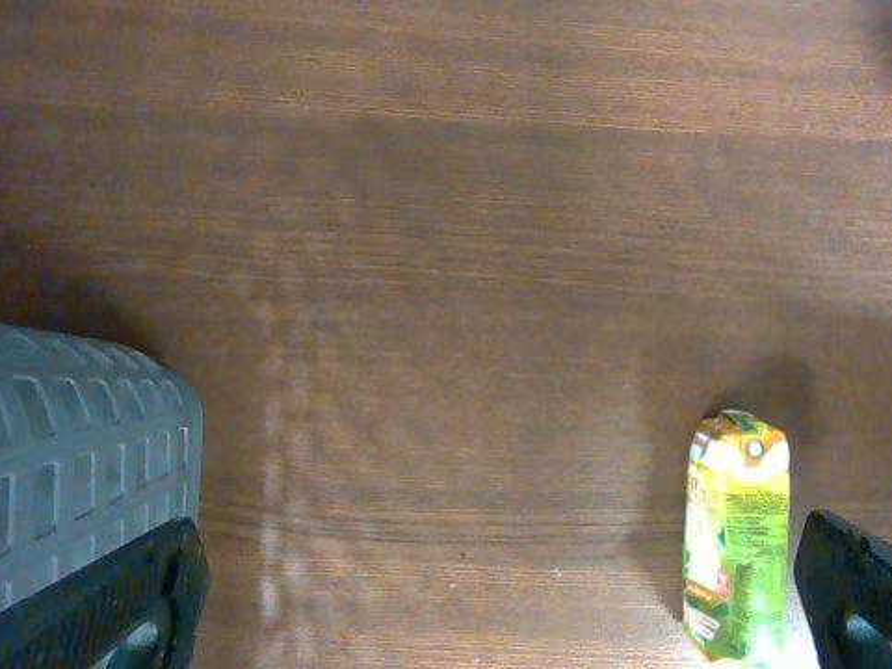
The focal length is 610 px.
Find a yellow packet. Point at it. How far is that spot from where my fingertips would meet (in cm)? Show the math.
Where the fingertips would meet: pixel (500, 549), depth: about 9.5 cm
Yellow packet: pixel (736, 511), depth: about 32.4 cm
Forward = object depth - fingertip depth = 32.4 - 9.5 = 22.9 cm
Right of the fingertips: about 12.5 cm
Down from the fingertips: about 6.1 cm
Straight-line distance = sqrt(forward^2 + right^2 + down^2) = sqrt(22.9^2 + 12.5^2 + 6.1^2) = 26.8 cm
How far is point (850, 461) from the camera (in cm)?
38.3
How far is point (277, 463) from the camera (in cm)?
37.9
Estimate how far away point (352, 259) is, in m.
0.383
